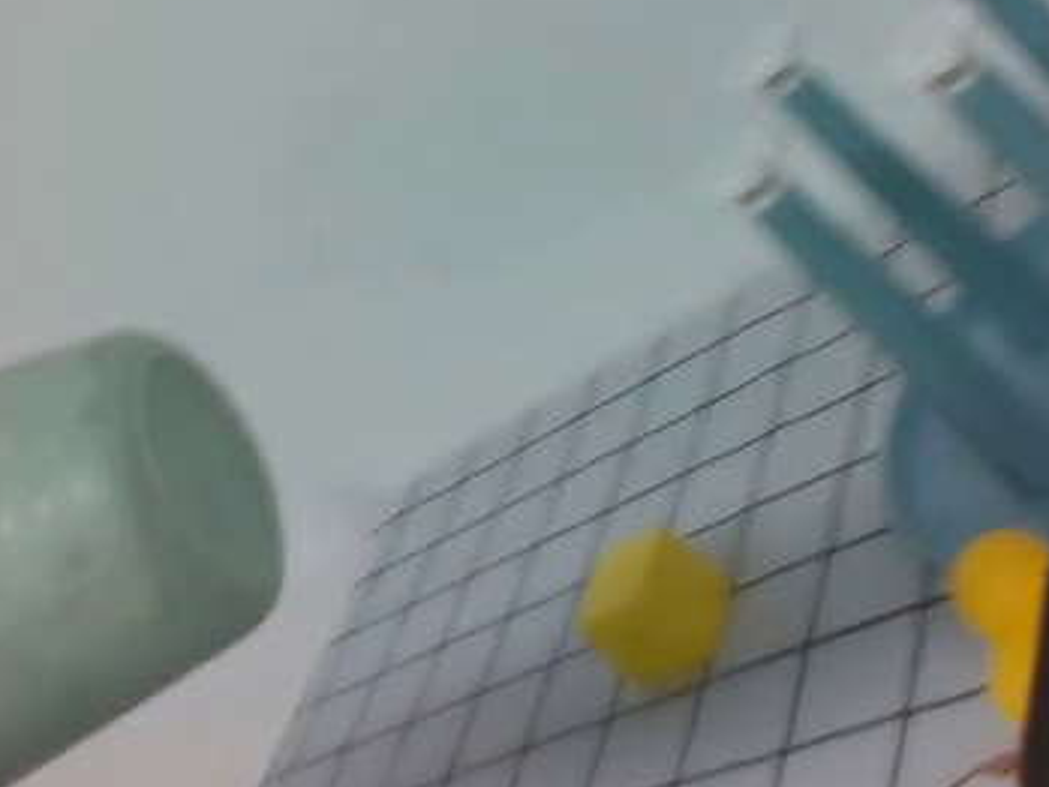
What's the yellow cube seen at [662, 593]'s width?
approx. 4.4 cm
